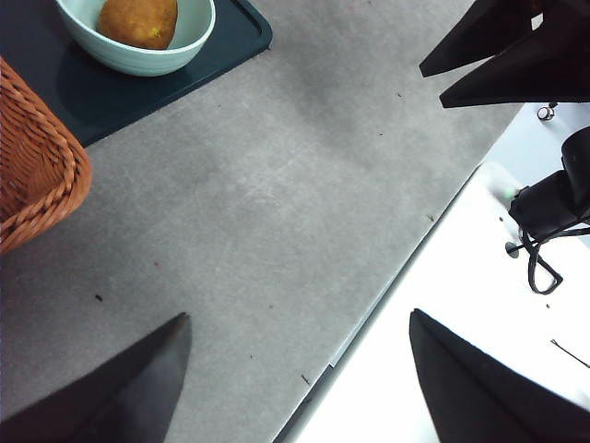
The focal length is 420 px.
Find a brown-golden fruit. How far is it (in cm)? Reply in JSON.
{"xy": [139, 20], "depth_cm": 32.9}
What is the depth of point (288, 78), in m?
0.438
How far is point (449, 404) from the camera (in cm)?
9.6
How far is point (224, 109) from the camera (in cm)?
38.8
